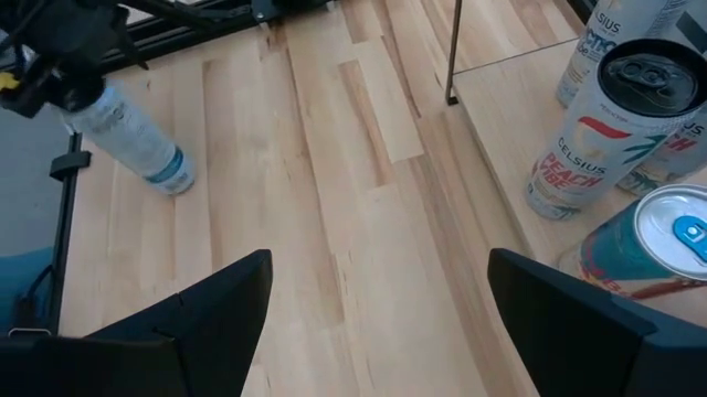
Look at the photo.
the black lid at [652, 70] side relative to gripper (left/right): right
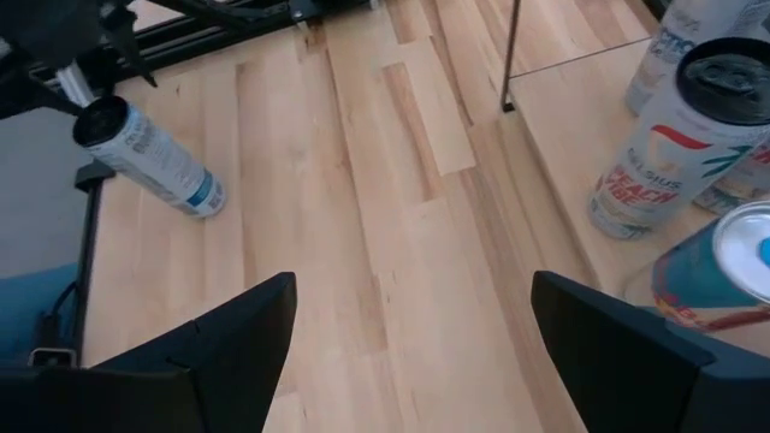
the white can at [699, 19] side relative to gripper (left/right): right
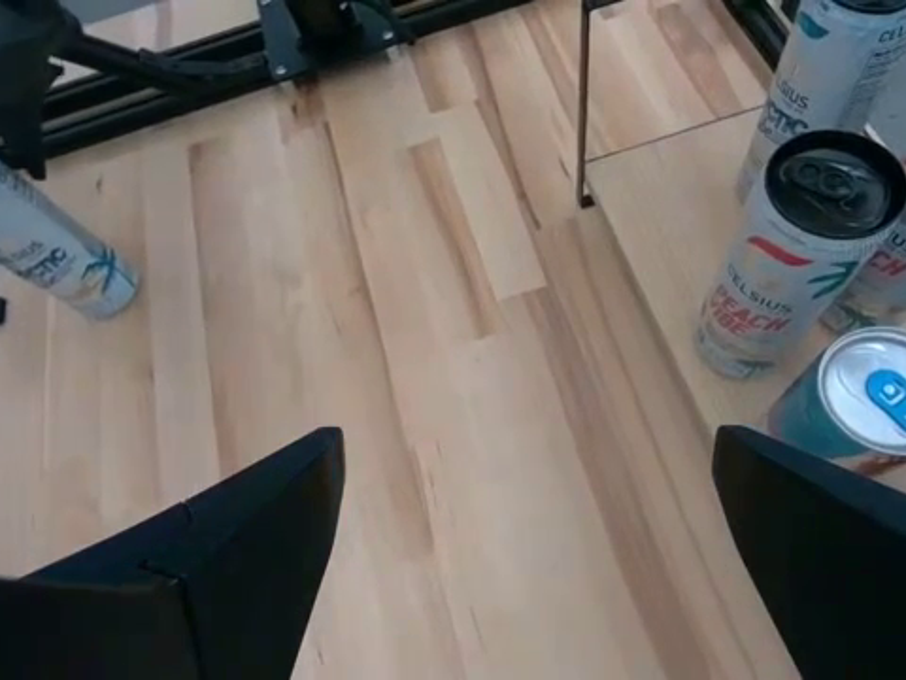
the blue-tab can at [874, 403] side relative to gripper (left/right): right
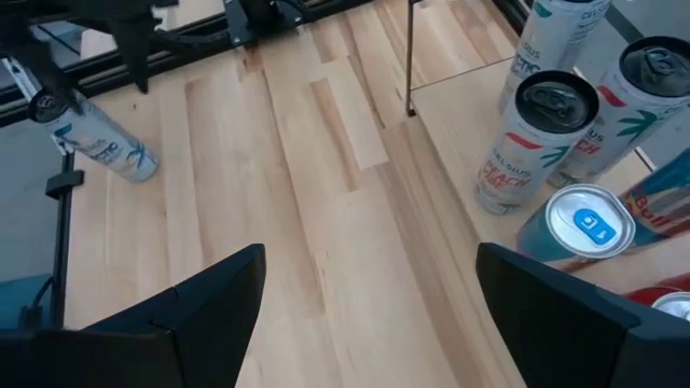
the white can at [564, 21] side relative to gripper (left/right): right
